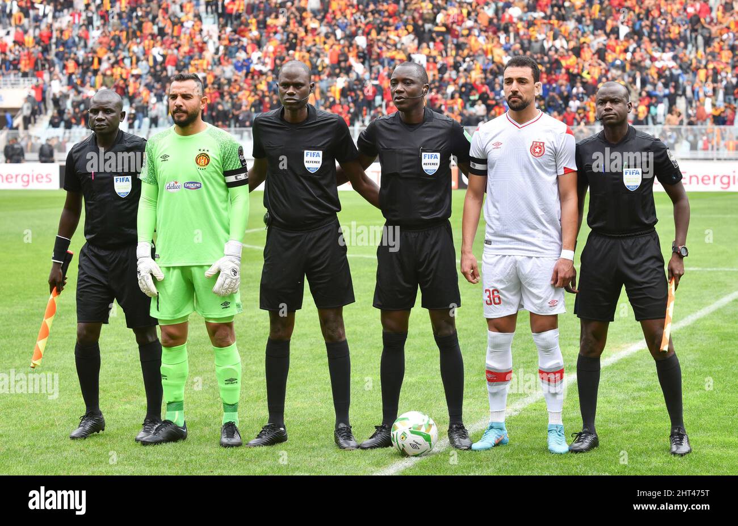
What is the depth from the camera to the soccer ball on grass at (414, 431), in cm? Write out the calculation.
Opposite edges: (390, 433), (438, 433)
Real size across the line of sight ≈ 28.9 cm
Apparent size = 438 - 390 = 48 px
Focal length ≈ 1900 px
Distance = focal length · real size / apparent size = 1900 · 28.9 / 48 = 1144.0 cm
